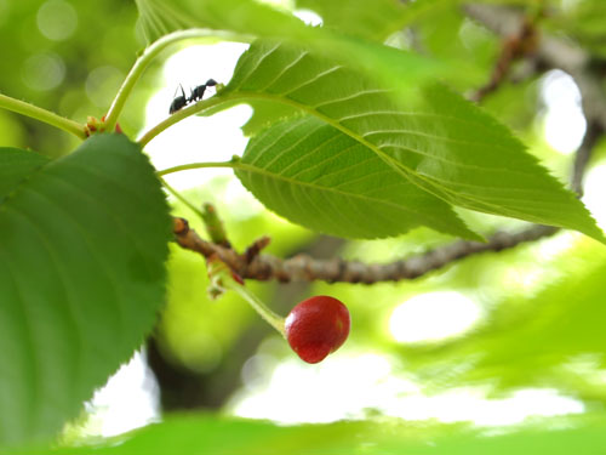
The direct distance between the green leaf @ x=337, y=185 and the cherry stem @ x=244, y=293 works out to 2.2 cm.
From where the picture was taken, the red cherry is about 12.9 cm away.
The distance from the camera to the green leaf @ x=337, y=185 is 14.6 cm.
